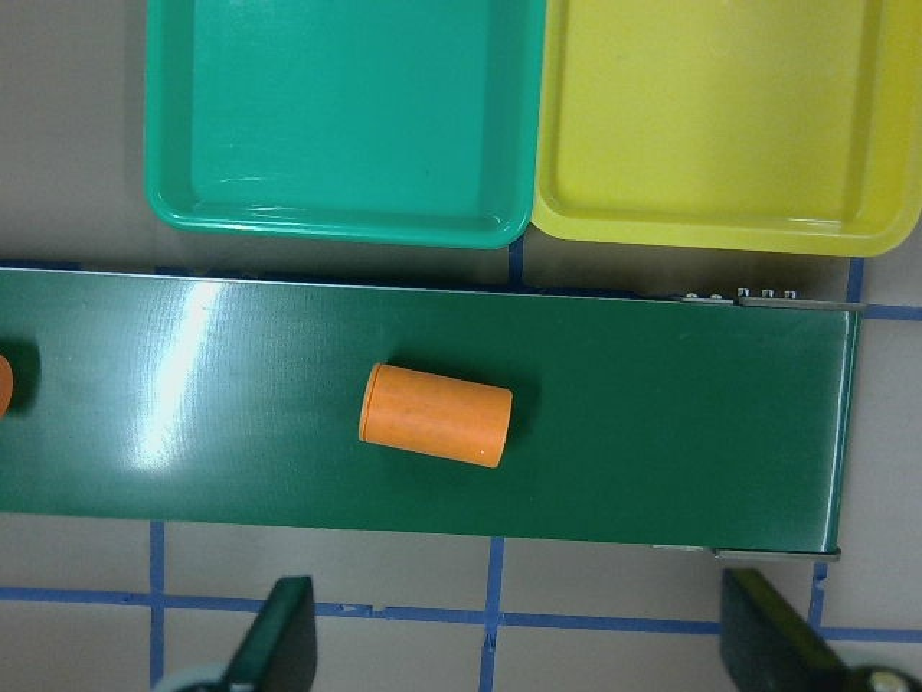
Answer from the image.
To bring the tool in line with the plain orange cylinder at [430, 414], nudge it left.
